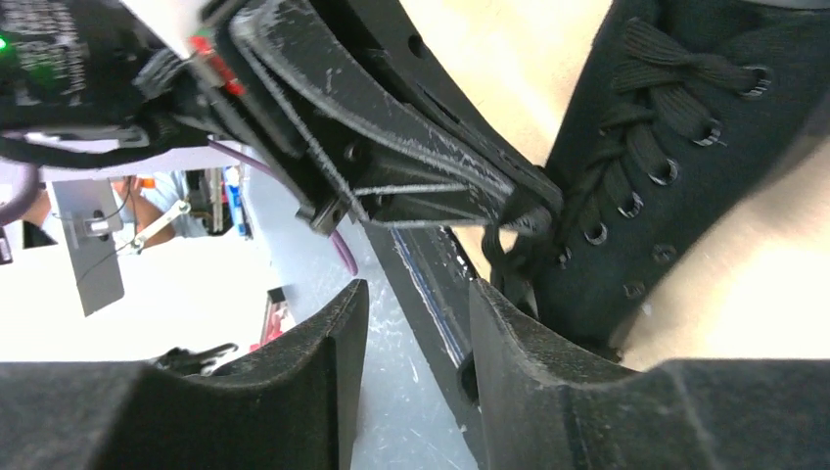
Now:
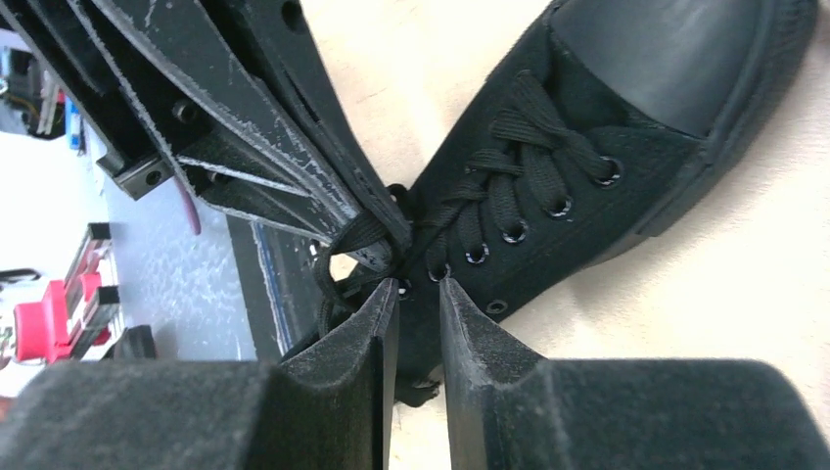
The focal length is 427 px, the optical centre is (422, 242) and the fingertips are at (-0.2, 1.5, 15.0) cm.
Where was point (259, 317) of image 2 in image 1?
[425, 334]
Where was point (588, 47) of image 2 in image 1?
out of view
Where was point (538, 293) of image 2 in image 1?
[706, 229]
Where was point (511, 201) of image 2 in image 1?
[653, 144]
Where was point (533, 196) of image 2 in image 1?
[676, 132]
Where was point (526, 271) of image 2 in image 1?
[687, 209]
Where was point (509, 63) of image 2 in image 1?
[612, 18]
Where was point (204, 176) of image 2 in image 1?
[373, 202]
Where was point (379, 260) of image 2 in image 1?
[541, 225]
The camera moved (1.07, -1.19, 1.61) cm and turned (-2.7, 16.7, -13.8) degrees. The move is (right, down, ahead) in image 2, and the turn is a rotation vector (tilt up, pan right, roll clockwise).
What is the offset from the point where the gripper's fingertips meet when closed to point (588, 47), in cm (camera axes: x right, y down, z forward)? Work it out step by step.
Match in image 1: out of view, so can't triangulate
Estimated depth: about 13.0 cm
Right of the camera = (x - centre x) * depth / focal length = (588 - 422) * 13.0 / 427 = 5.1 cm
Down from the camera = (y - centre y) * depth / focal length = (47 - 242) * 13.0 / 427 = -5.9 cm
Offset = (right, down, depth) - fingertips = (5.1, -5.9, 13.0) - (-0.2, 1.5, 15.0) = (5.3, -7.4, -2.0) cm
Between the fingers? no
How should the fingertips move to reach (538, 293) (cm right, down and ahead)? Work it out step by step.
Match in image 1: (706, 229)
Lens distortion: small
With the camera's turn undone = (706, 229) rotated by (2.7, -16.7, 13.8) degrees = (551, 257)
Shift in y = 257 - 293 = -36 px
Pixels from centre = 257 - 242 = 15 px
Depth = (focal length * move down - pixels from centre * move ahead) / shift = (427 * (-1.19) - 15 * 1.61) / (-36) = (-508.13 - 24.15) / (-36) = -532.28 / (-36) = 14.8 cm
Right of the camera = (x - centre x) * depth / focal length = (538 - 422) * 14.8 / 427 = 4.0 cm
Down from the camera = (y - centre y) * depth / focal length = (293 - 242) * 14.8 / 427 = 1.8 cm
Offset = (right, down, depth) - fingertips = (4.0, 1.8, 14.8) - (-0.2, 1.5, 15.0) = (4.2, 0.3, -0.2) cm
Between the fingers? maybe
